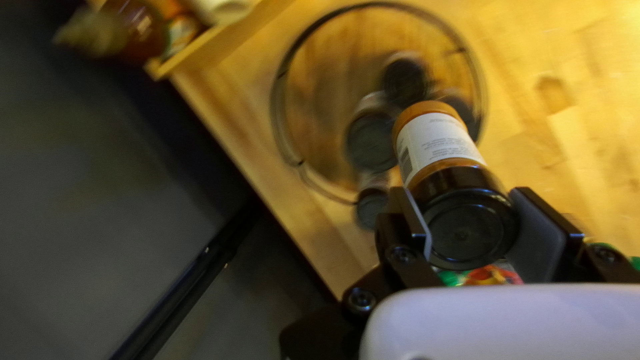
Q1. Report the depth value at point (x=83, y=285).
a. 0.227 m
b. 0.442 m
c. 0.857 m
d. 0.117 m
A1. b.

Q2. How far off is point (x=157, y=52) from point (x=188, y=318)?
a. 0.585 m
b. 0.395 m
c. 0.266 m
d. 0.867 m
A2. b.

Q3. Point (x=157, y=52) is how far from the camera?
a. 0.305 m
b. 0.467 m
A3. a.

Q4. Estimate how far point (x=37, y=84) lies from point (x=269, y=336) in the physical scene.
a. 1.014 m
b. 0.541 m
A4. b.

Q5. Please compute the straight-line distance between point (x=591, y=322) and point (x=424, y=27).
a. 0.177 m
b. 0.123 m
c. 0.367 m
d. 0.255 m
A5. c.

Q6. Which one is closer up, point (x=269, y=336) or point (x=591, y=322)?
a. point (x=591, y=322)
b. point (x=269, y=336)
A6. a.

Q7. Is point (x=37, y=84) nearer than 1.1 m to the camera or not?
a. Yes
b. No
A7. a.

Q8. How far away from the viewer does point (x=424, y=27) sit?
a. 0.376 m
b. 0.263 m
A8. a.

